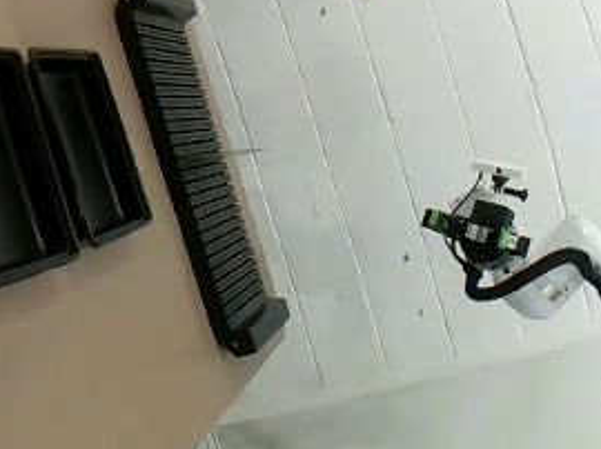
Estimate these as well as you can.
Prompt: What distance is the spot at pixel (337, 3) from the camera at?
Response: 215 centimetres

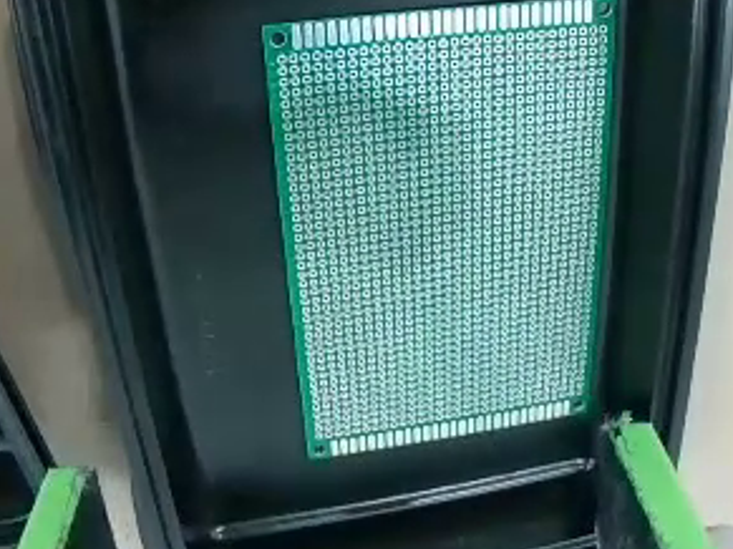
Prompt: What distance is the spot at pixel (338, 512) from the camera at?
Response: 25 centimetres

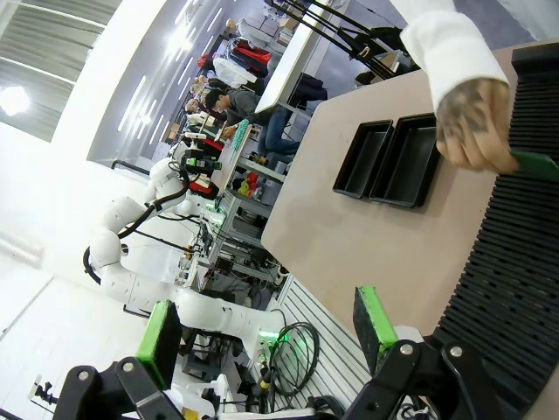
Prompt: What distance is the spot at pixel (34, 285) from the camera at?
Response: 322 centimetres

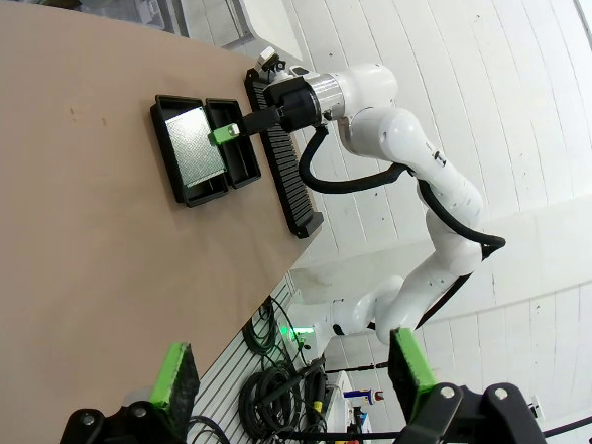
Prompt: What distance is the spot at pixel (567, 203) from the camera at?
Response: 178 centimetres

